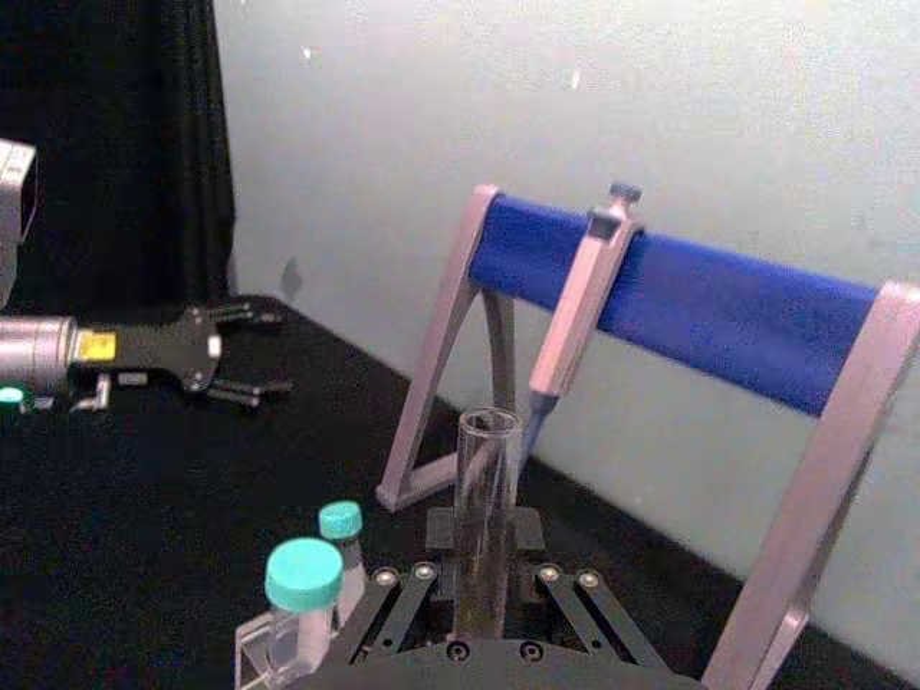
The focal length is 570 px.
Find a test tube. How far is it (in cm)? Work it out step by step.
Pixel: (490, 546)
Endpoints: (454, 522), (513, 525)
Size in pixels = √((513 - 454)² + (525 - 522)²) = 59 px
Physical size ≈ 1.5 cm
Depth = focal length × physical size / size in pixels = 570 × 1.5 / 59 = 14.5 cm
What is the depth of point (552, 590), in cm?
13.1
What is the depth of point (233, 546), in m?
0.439
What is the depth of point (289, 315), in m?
0.894
